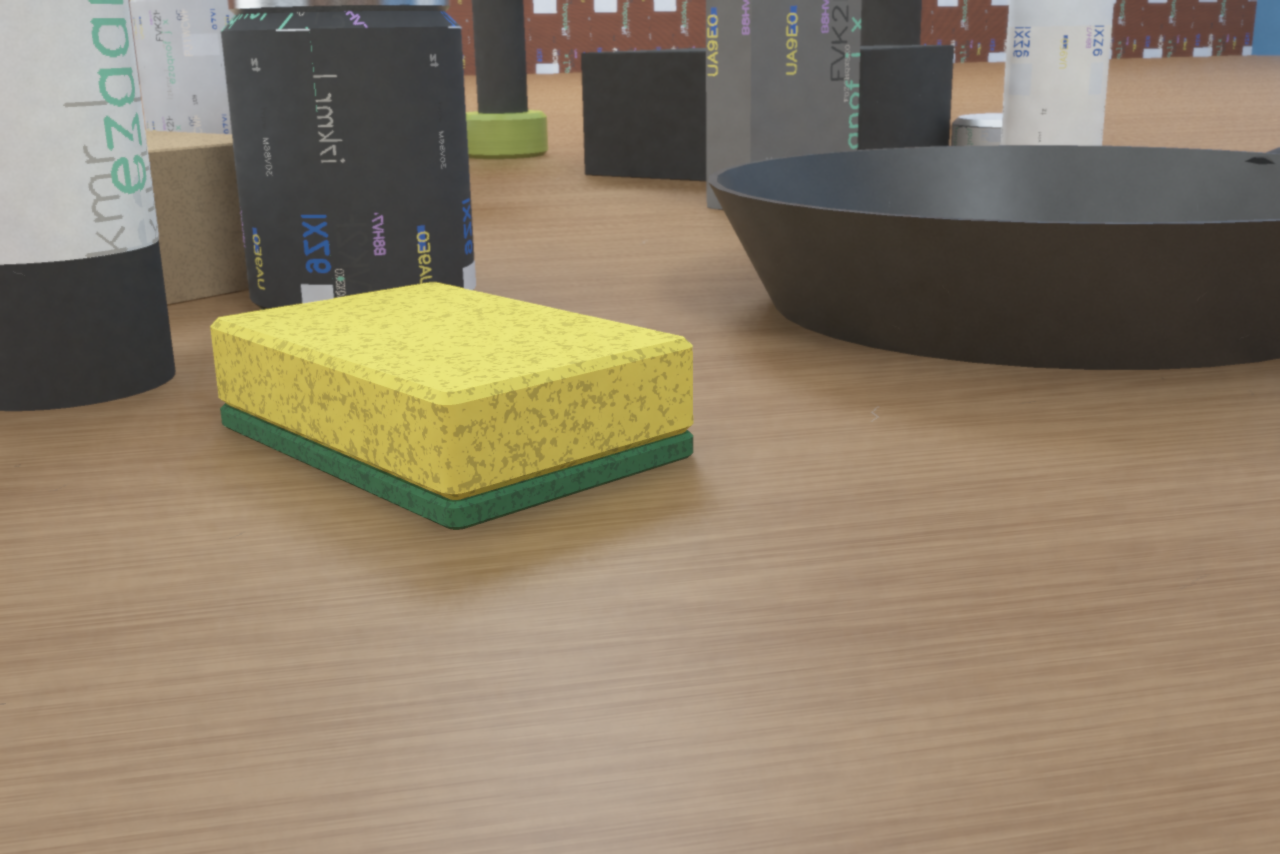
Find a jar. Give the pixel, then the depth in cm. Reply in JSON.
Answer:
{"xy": [349, 146], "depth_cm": 42.0}

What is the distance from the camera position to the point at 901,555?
241 millimetres

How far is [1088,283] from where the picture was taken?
0.346 m

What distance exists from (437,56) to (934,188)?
0.229 meters

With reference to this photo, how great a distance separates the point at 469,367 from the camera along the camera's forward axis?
10.58 inches

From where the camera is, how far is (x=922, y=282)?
366mm

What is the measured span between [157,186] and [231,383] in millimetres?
187

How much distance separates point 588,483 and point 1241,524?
132 mm

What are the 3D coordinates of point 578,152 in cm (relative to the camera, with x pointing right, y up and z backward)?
(-5.2, 23.1, -108.1)

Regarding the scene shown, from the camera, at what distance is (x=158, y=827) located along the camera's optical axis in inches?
6.37

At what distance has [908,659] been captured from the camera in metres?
0.201

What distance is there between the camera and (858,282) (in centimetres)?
38.1

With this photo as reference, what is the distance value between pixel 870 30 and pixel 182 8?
57.0cm

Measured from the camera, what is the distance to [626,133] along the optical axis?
0.875 metres

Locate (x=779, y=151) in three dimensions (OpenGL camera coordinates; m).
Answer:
(0.076, 0.150, -0.698)

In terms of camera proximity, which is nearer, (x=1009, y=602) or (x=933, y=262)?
(x=1009, y=602)

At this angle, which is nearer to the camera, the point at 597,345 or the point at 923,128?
the point at 597,345

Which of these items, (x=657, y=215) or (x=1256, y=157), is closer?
(x=1256, y=157)
